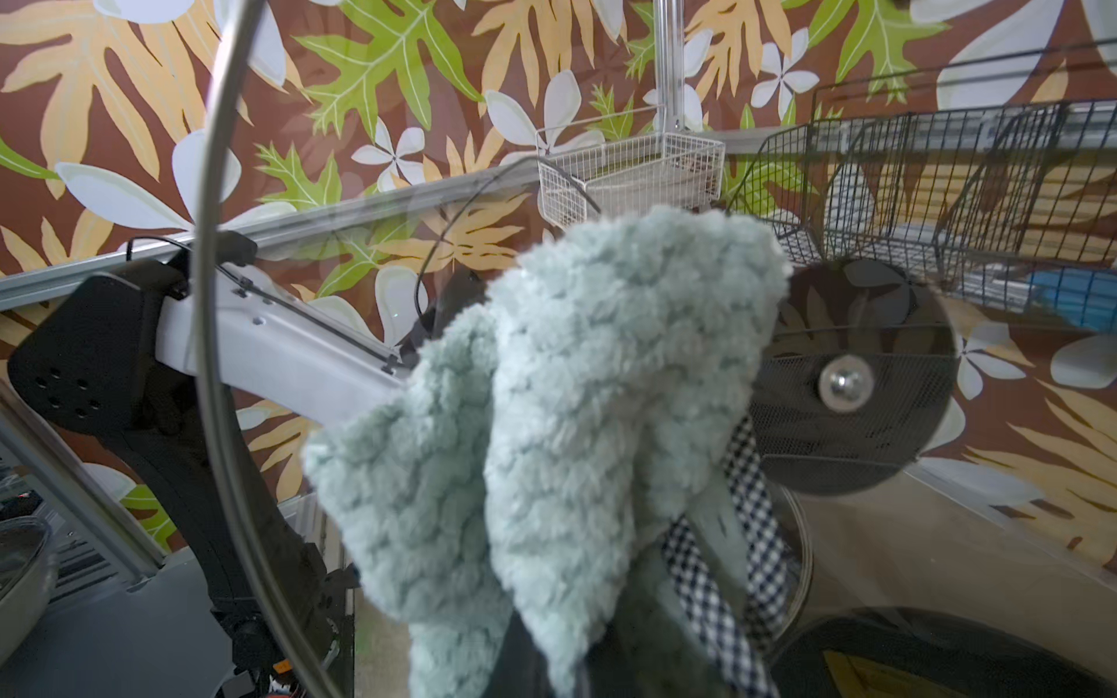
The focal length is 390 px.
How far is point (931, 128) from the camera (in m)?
0.399
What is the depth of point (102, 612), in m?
0.559
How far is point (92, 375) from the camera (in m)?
0.235
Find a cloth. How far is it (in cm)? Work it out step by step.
Location: (498, 490)
Edges: (385, 613), (786, 263)
Apparent size = sqrt((786 - 385)^2 + (613 - 263)^2) = 532 px
Actual size: about 9.2 cm
Depth = focal length * actual size / apparent size = 390 * 9.2 / 532 = 6.7 cm
